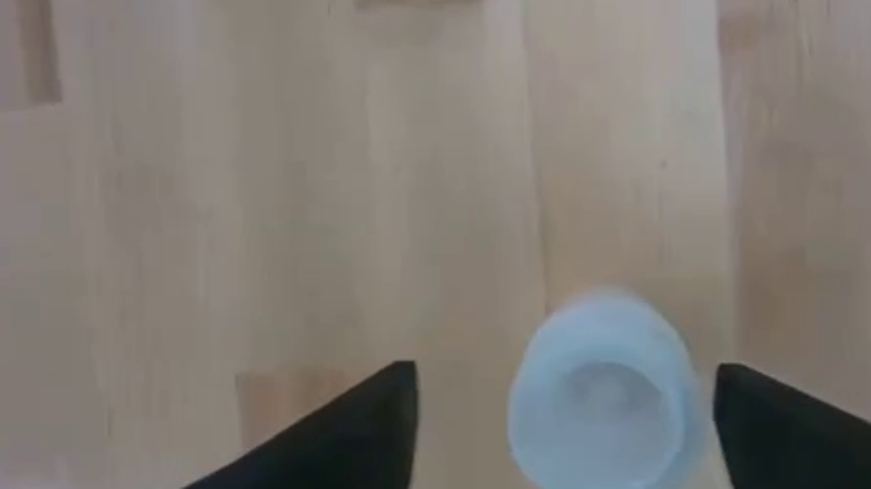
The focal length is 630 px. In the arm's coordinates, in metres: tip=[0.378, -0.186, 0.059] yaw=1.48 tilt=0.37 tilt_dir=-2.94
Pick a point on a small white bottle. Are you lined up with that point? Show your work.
Small white bottle: at (602, 406)
Where the gripper would land: (569, 388)
Offset right in the picture ≈ 0.005 m
Offset up in the picture ≈ 0.000 m
Picture right, in the arm's axes = (cos(yaw), sin(yaw)) = (cos(1.48), sin(1.48)) = (0.091, 0.996)
Picture up, in the arm's axes = (-sin(yaw), cos(yaw)) = (-0.996, 0.091)
Move = offset right × picture right + offset up × picture up = 0.005 × (0.091, 0.996) + 0.000 × (-0.996, 0.091) = (0.000, 0.005) m
Goal = tip + move = (0.378, -0.186) + (0.000, 0.005) = (0.378, -0.181) m
Length of the move = √(0.000² + 0.005²) = 0.005 m
Lined up (within 0.02 m)? 0.005 < 0.02, so yes
